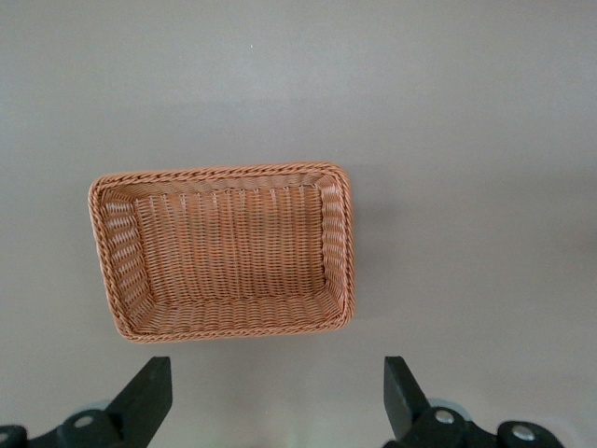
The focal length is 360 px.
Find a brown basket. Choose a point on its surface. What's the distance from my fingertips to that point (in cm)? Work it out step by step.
Where the fingertips would meet: at (278, 365), depth: about 16.4 cm
Brown basket: at (222, 251), depth: about 55.1 cm
Forward = object depth - fingertip depth = 55.1 - 16.4 = 38.7 cm
Right of the fingertips: about -11.0 cm
Down from the fingertips: about -2.7 cm
Distance = sqrt(forward^2 + right^2 + down^2) = sqrt(38.7^2 + (-11.0)^2 + (-2.7)^2) = 40.3 cm
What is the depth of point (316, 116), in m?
0.512
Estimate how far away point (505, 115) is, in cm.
52.2
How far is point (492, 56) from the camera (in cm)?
50.2
